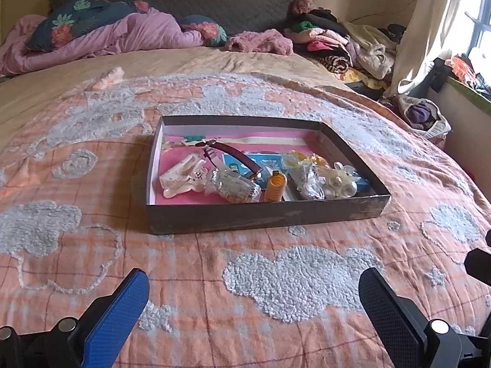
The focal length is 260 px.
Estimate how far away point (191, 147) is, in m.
0.395
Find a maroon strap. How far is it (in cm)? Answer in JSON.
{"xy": [241, 157], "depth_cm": 31.9}
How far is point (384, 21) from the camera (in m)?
1.662
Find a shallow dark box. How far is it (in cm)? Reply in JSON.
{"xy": [265, 216], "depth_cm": 27.5}
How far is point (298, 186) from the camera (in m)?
0.315
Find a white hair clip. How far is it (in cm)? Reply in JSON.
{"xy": [181, 179], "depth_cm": 28.9}
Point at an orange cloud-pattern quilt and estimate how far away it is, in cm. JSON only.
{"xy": [295, 282], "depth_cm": 24.3}
